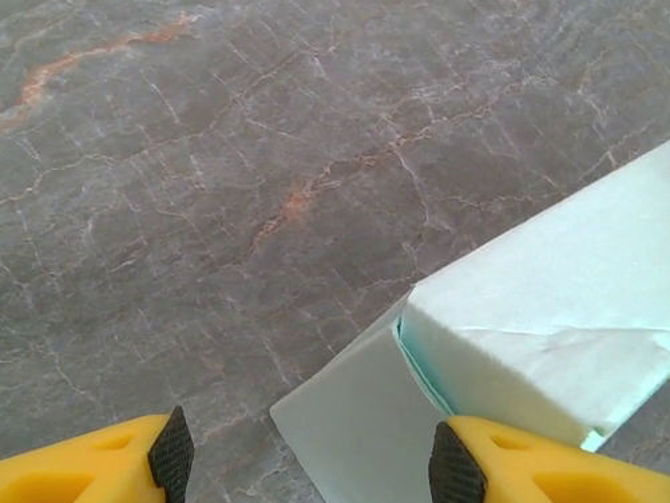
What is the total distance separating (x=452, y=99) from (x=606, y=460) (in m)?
0.235

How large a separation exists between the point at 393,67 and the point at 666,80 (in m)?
0.212

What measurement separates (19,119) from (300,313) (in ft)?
0.427

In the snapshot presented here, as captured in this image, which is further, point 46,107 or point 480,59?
point 480,59

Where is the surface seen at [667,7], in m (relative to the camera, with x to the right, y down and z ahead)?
(0.250, -0.184, 0.406)

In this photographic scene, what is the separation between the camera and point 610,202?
0.124m

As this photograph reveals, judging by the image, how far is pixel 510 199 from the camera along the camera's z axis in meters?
0.266

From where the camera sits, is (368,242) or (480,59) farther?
(480,59)

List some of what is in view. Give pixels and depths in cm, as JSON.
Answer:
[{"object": "paper box", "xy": [551, 312], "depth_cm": 9.7}]

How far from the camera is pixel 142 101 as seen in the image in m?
0.214

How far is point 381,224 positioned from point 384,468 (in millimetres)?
120

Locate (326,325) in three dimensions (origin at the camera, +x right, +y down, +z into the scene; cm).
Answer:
(-0.3, 2.9, 20.4)

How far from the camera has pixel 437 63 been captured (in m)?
0.288

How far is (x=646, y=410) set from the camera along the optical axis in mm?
244

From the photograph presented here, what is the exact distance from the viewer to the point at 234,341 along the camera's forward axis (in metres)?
0.188

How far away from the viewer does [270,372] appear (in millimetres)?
189

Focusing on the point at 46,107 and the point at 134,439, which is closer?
the point at 134,439

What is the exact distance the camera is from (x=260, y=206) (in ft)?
0.703
